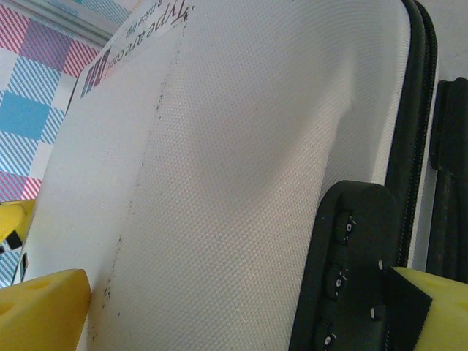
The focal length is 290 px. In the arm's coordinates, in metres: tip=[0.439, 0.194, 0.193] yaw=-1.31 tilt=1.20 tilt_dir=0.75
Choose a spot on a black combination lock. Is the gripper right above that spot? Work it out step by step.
Black combination lock: pixel (351, 270)
Spot straight below the gripper: (235, 284)
Offset right in the image ≈ 0.033 m
Offset up in the image ≈ 0.000 m
Image right, in the arm's axes = (cos(yaw), sin(yaw)) = (cos(-1.31), sin(-1.31)) = (0.258, -0.966)
Image up, in the arm's axes = (-sin(yaw), cos(yaw)) = (0.966, 0.258)
Move = offset right × image right + offset up × image up = 0.033 × (0.258, -0.966) + 0.000 × (0.966, 0.258) = (0.009, -0.032) m
New position = tip + move = (0.439, 0.194) + (0.009, -0.032) = (0.448, 0.162) m
Length of the move = √(0.009² + (-0.032)²) = 0.033 m
Lined up (within 0.02 m)? 0.033 ≥ 0.02, so no
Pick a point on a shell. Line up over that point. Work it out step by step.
Shell: pixel (241, 183)
Spot straight below the gripper: (235, 284)
Offset right in the image ≈ 0.024 m
Offset up in the image ≈ 0.021 m
Image right, in the arm's axes = (cos(yaw), sin(yaw)) = (cos(-1.31), sin(-1.31)) = (0.258, -0.966)
Image up, in the arm's axes = (-sin(yaw), cos(yaw)) = (0.966, 0.258)
Move = offset right × image right + offset up × image up = 0.024 × (0.258, -0.966) + 0.021 × (0.966, 0.258) = (0.026, -0.018) m
New position = tip + move = (0.439, 0.194) + (0.026, -0.018) = (0.465, 0.176) m
Length of the move = √(0.026² + (-0.018)²) = 0.032 m
Already lined up (within 0.02 m)? 0.032 ≥ 0.02, so no
